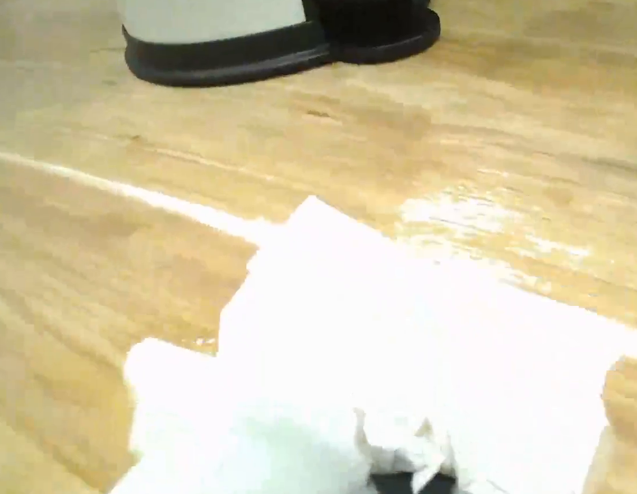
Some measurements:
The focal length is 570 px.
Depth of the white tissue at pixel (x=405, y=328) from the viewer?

I'd say 144 mm.

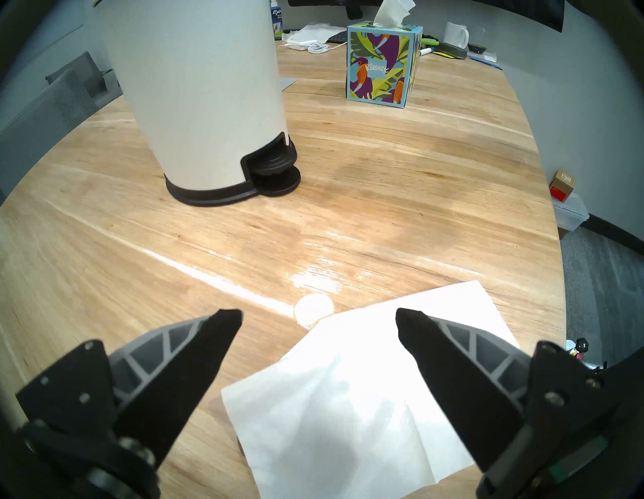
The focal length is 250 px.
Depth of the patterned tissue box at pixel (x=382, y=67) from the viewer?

I'd say 382 mm.

